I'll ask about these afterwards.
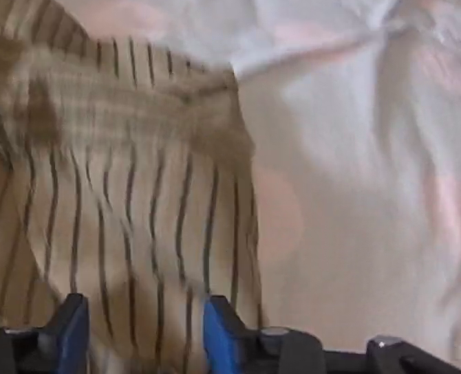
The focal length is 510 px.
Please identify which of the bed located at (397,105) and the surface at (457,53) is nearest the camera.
the bed located at (397,105)
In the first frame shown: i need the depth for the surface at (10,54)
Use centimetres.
~23.4 centimeters
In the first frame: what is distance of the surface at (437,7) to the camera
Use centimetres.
~56.5 centimeters
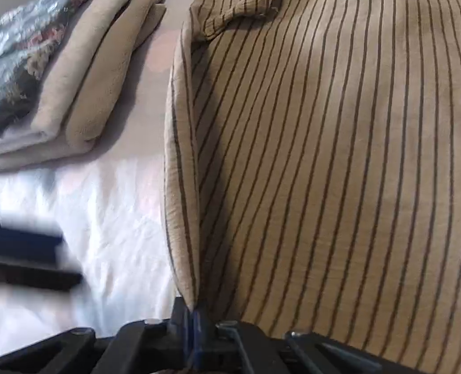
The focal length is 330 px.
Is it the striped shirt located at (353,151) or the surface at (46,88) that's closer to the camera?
the striped shirt located at (353,151)
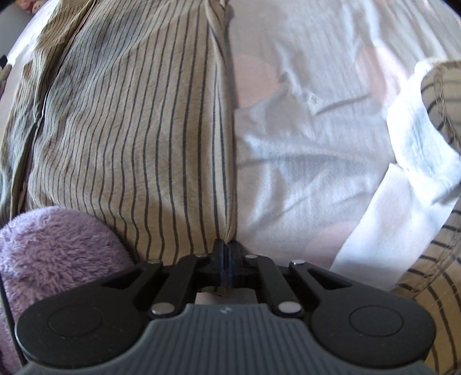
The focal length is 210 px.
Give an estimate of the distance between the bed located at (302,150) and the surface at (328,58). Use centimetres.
~9.5 centimeters
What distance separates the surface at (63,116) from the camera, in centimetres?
~19.8 centimeters
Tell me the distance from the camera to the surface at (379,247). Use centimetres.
~10.7 centimeters
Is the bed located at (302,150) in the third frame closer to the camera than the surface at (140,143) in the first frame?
yes
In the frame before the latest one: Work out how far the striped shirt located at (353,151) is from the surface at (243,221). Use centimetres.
~8.6 centimeters
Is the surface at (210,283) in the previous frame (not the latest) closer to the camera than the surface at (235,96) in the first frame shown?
yes
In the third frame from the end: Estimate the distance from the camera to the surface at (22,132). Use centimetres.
~22.4 centimeters
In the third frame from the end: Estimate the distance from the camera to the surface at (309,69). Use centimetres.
~36.0 centimeters
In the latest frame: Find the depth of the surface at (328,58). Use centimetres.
~14.7 centimeters
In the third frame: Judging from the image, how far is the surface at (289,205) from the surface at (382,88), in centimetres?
~13.7 centimeters
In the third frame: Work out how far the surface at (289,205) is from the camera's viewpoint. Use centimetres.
~14.3 centimeters
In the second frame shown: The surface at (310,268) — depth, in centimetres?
~18.9 centimeters
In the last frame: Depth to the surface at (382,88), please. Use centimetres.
~13.5 centimeters
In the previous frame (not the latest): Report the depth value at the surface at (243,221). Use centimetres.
~22.0 centimeters
